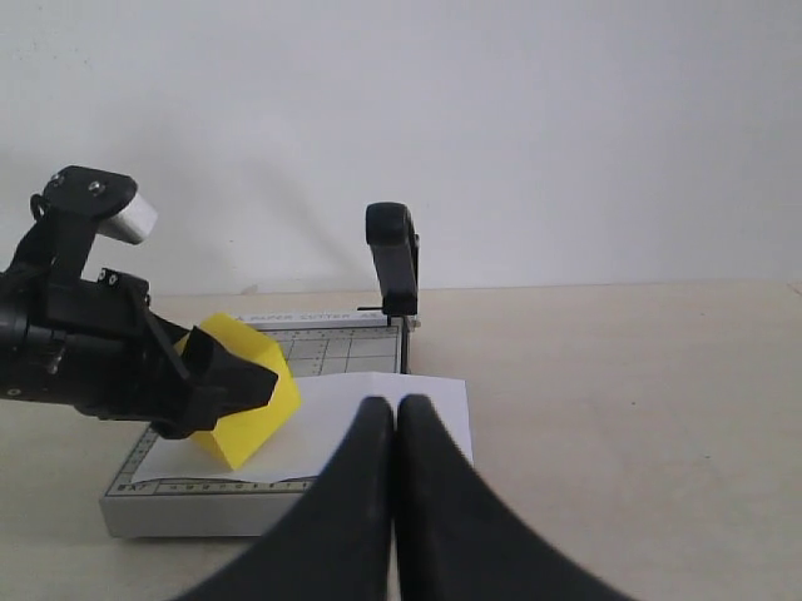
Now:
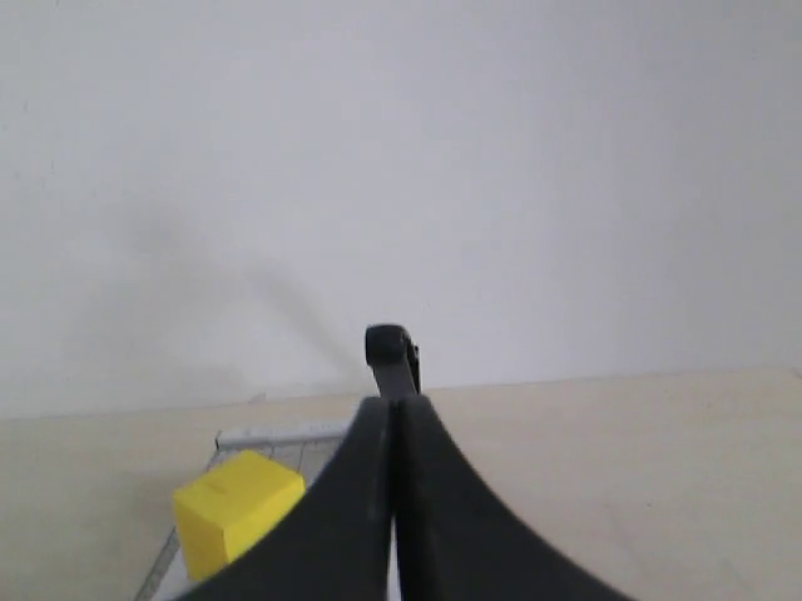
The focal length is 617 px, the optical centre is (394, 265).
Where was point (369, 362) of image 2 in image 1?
[368, 243]
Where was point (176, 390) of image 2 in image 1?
[168, 276]
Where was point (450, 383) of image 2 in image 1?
[445, 285]
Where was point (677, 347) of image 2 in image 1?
[675, 258]
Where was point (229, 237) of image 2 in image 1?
[224, 121]
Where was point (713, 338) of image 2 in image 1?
[713, 251]
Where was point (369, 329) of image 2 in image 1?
[369, 207]
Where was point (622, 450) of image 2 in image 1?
[610, 354]
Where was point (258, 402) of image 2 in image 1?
[251, 293]
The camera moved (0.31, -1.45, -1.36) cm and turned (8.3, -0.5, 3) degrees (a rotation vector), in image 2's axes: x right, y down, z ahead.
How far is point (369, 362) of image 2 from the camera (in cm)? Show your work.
In image 1: (368, 243)
Lens distortion: small
With the camera's turn undone = (368, 243) rotated by (-8.3, 0.5, -3) degrees = (375, 334)
Shift in y = 334 − 362 = -28 px
Pixels from centre = 334 − 265 = 69 px
Depth = (focal length × move down − pixels from centre × move ahead) ÷ shift = (617 × (-1.45) − 69 × (-1.36)) ÷ (-28) = (-894.65 − (-93.84)) ÷ (-28) = -800.81 ÷ (-28) = 28.6 cm
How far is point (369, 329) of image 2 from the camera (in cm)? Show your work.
In image 1: (369, 207)
Lens distortion: small
With the camera's turn undone = (369, 207) rotated by (-8.3, 0.5, -3) degrees = (374, 298)
Shift in y = 298 − 329 = -31 px
Pixels from centre = 298 − 265 = 33 px
Depth = (focal length × move down − pixels from centre × move ahead) ÷ shift = (617 × (-1.45) − 33 × (-1.36)) ÷ (-31) = (-894.65 − (-44.88)) ÷ (-31) = -849.77 ÷ (-31) = 27.4 cm
